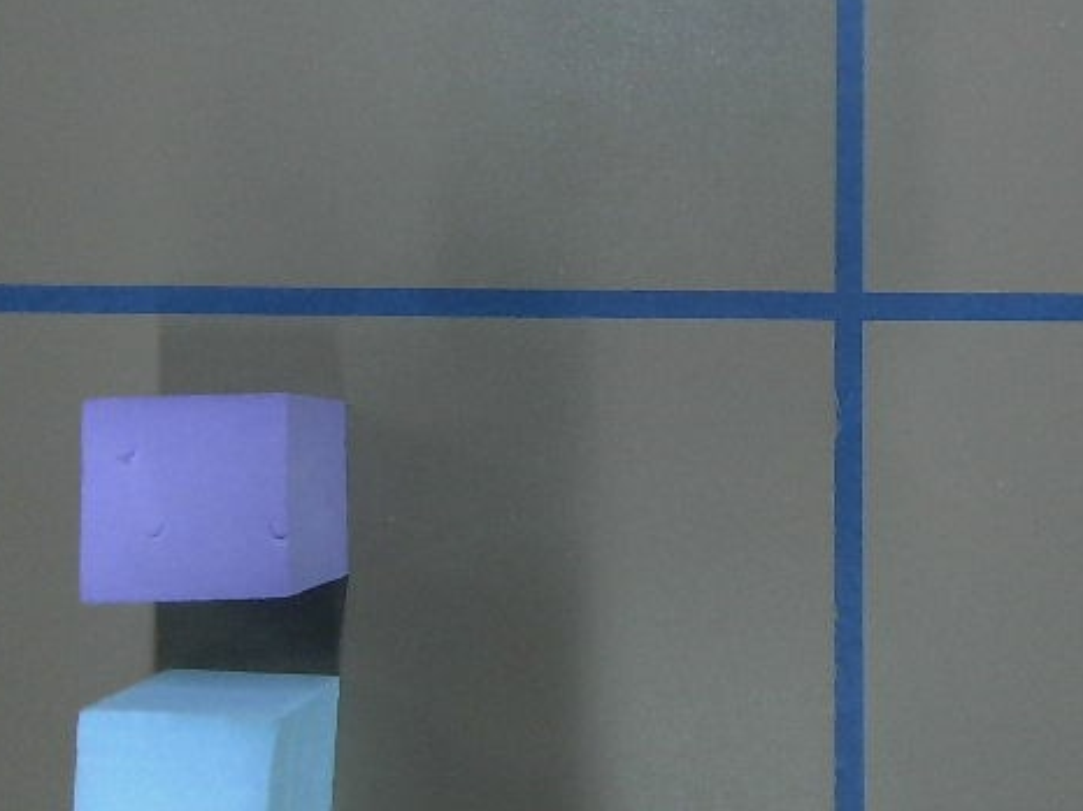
### Determine whether the purple block near column 212, row 500 is wider than 20 cm. (yes/no)
no

